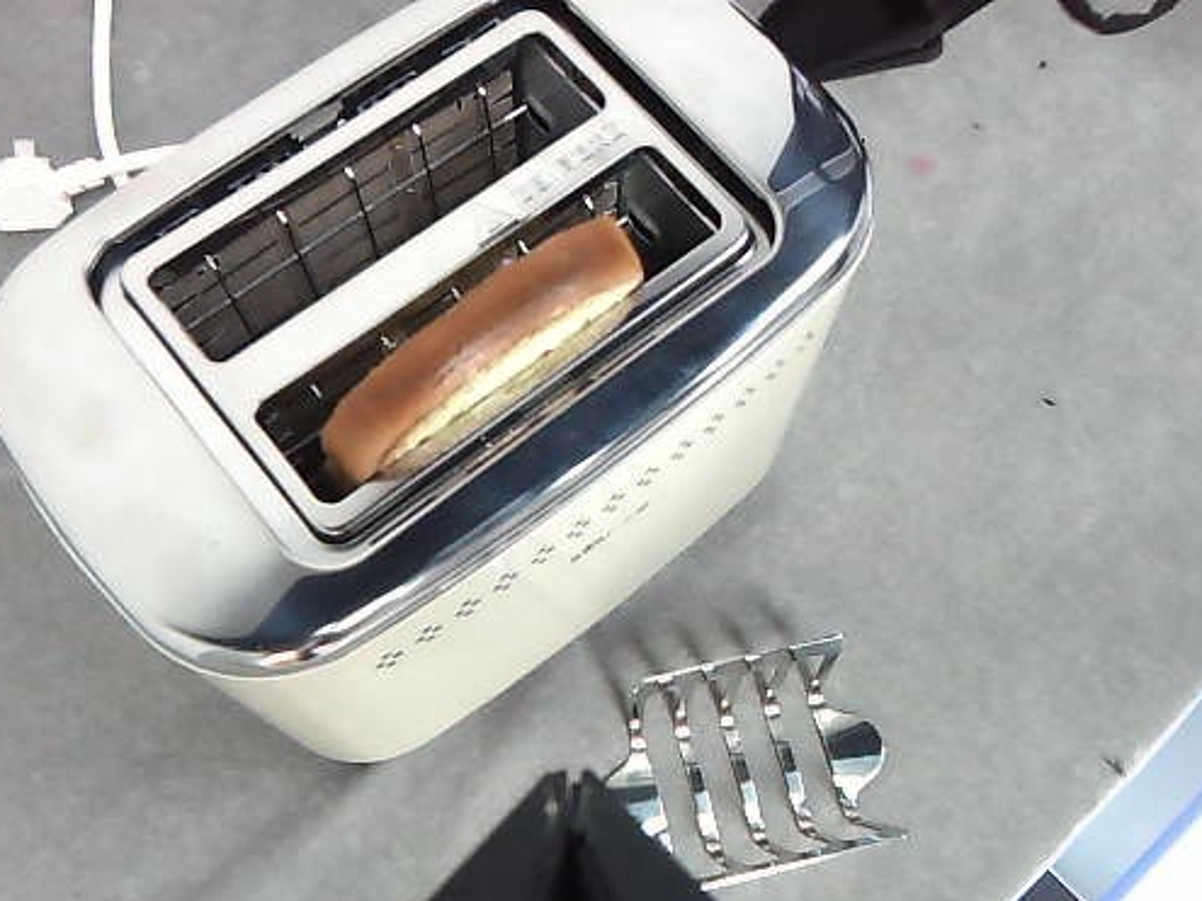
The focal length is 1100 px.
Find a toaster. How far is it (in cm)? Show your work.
Pixel: (176, 341)
Endpoints: (105, 592), (797, 73)
Size in pixels = sqrt((797 - 105)^2 + (592 - 73)^2) = 865 px
Physical size: about 24.3 cm
Depth = focal length * physical size / size in pixels = 1100 * 24.3 / 865 = 30.9 cm
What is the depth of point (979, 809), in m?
0.440
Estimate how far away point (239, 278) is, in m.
0.332
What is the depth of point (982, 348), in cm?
50.3
